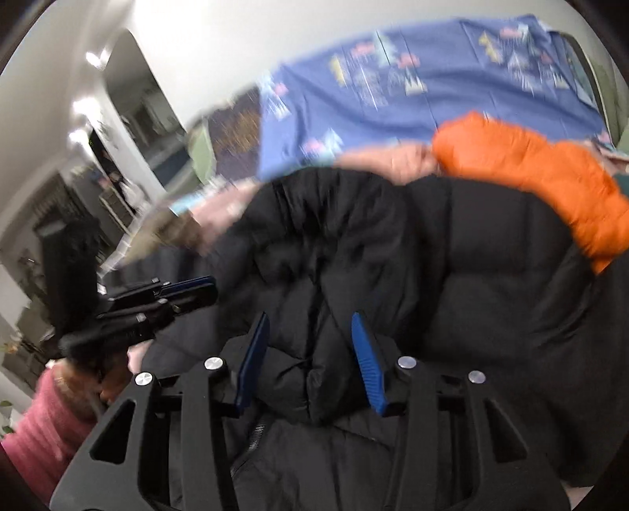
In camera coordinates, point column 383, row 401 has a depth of 63 millimetres.
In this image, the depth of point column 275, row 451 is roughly 145 millimetres.
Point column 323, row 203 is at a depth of 177 millimetres.
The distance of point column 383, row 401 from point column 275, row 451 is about 145 millimetres.
